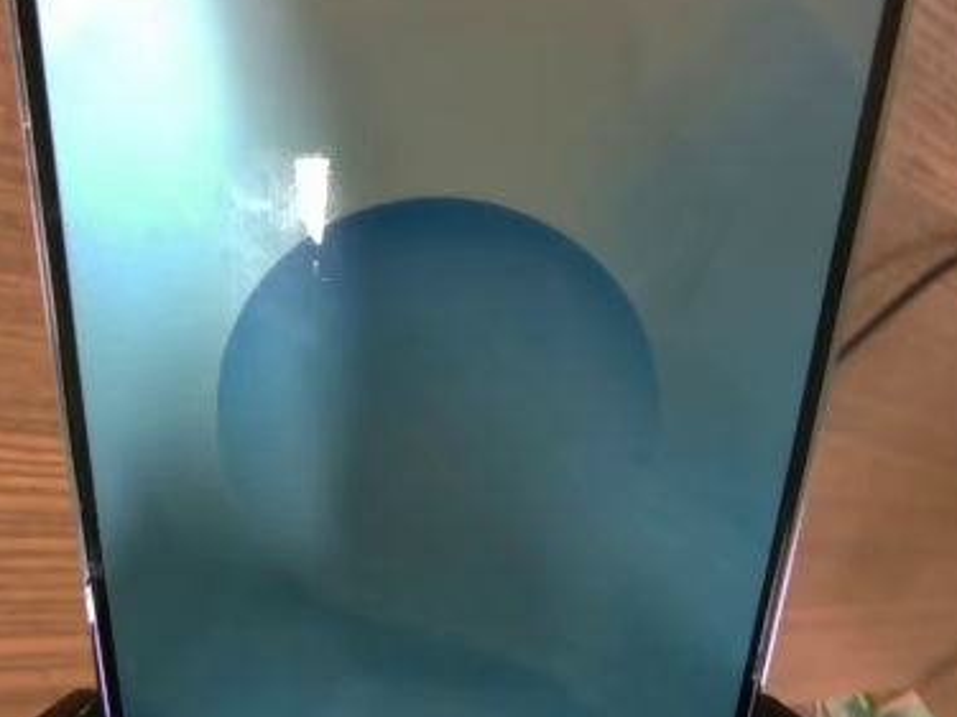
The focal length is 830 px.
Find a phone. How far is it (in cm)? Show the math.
Position in the image: (450, 213)
Opposite edges: (70, 441), (810, 441)
Span in pixels = 810 - 70 = 740 px
True span ~ 7.2 cm
Depth = focal length * true span / span in pixels = 830 * 7.2 / 740 = 8.1 cm
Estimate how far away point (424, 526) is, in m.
0.084
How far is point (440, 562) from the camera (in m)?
0.085
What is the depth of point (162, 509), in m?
0.082
